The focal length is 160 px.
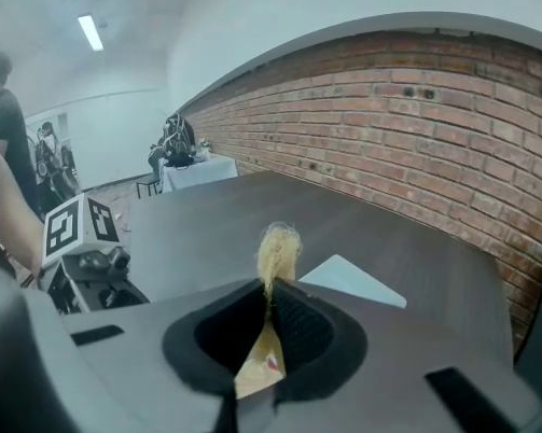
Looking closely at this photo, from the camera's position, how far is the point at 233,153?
1.350 m

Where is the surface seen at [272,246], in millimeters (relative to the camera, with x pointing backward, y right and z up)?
(-126, 1, -23)

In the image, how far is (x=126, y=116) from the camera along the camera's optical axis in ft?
7.256

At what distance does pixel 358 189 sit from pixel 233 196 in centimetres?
52.6

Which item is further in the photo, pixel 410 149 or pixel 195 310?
pixel 410 149

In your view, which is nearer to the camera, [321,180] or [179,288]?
[179,288]

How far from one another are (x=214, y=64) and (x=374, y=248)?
1.570 meters

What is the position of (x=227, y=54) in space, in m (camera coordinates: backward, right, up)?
(-0.780, -0.297, 1.105)

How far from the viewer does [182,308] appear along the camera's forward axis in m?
0.069

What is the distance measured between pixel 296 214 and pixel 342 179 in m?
0.316

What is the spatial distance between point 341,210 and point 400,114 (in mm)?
405

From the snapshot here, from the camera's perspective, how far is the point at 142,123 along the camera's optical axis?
2.461 metres

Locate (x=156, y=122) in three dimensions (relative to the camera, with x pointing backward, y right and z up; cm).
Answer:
(-262.0, -239.6, 191.4)

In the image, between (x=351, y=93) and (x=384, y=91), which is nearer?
(x=384, y=91)

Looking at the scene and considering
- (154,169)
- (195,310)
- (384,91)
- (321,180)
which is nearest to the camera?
(195,310)

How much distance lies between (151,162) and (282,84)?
212.9 centimetres

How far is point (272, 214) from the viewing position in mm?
530

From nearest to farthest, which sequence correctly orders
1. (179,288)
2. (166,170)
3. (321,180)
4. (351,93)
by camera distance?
(179,288) → (351,93) → (321,180) → (166,170)

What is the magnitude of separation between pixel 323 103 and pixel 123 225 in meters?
2.369

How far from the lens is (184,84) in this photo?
5.235ft

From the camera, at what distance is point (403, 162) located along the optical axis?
46.4 cm

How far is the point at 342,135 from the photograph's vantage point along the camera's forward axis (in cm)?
60.5

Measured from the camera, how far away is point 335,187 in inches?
28.24
